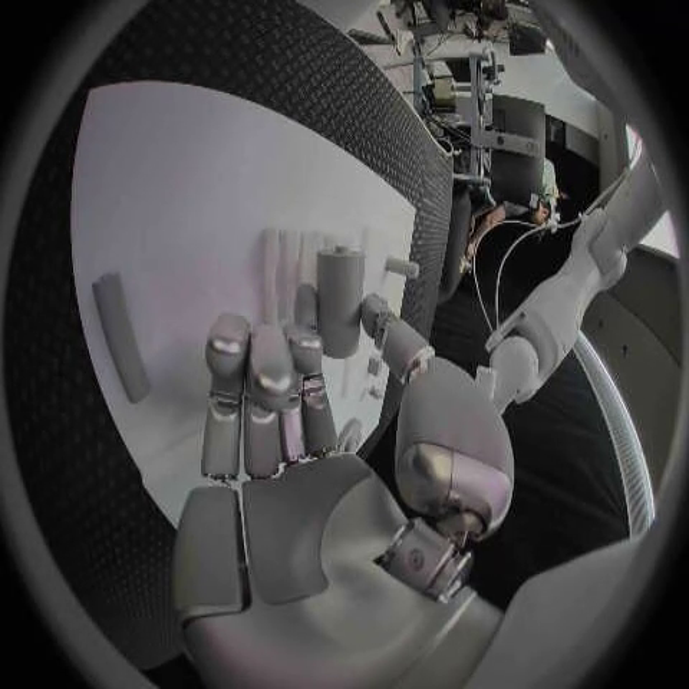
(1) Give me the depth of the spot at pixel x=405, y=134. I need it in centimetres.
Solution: ~22.1 cm.
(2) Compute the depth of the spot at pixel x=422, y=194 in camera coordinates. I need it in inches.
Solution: ~12.9 in.
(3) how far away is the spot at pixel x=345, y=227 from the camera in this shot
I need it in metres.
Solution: ~0.182 m.
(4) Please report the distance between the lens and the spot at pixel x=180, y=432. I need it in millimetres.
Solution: ~106 mm.
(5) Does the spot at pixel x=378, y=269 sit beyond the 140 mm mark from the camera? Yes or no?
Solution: Yes.
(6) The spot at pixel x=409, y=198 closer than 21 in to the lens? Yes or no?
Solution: Yes.
